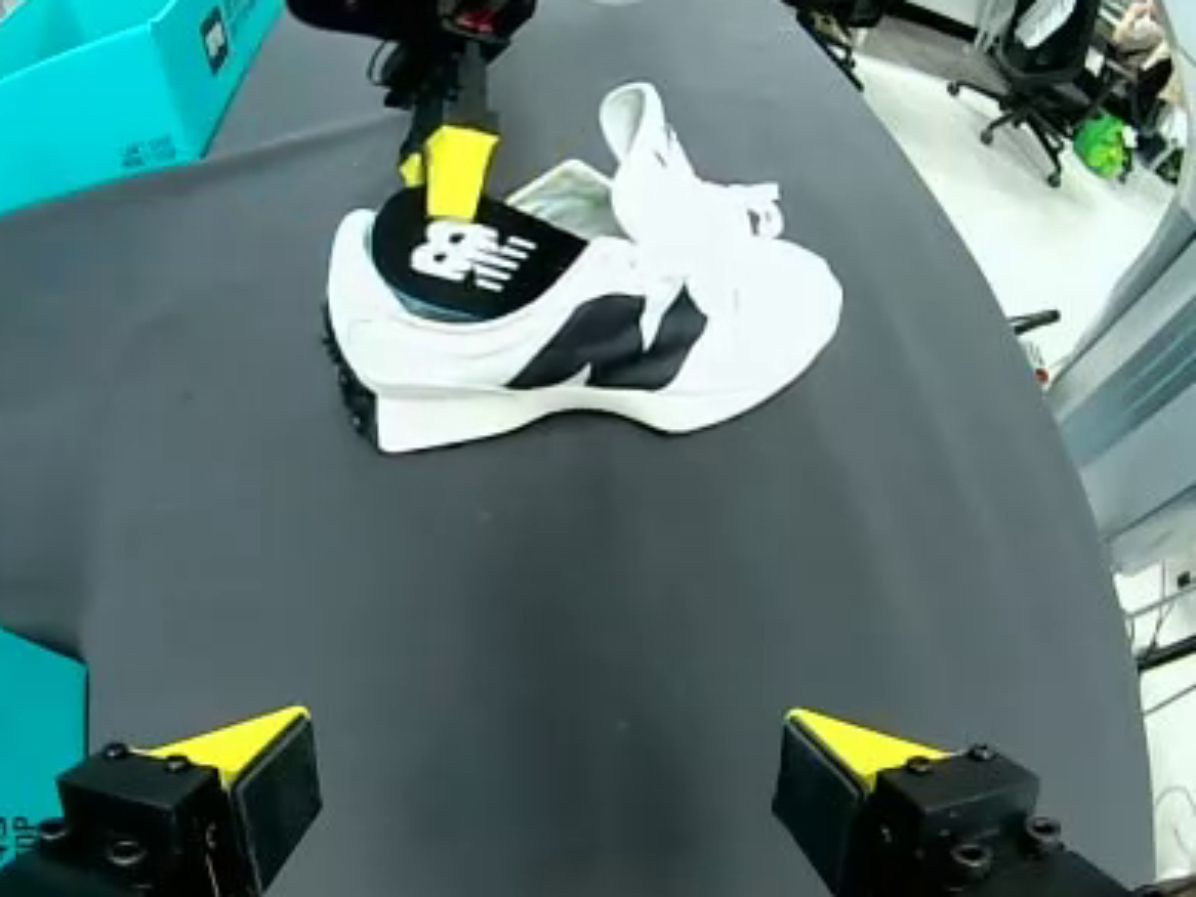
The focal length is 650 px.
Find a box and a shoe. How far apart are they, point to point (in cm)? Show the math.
Box: pixel (109, 78), depth ≈ 33.3 cm
Shoe: pixel (674, 324), depth ≈ 31.0 cm
Gap in the image plane ≈ 45.2 cm
Depth gap = 33.3 - 31.0 = 2.3 cm
Total distance = √(gap in the image plane² + depth gap²) = √(45.2² + 2.3²) = 45.3 cm
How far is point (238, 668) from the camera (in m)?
0.28
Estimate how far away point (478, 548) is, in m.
0.32
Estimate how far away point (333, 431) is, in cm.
33.6
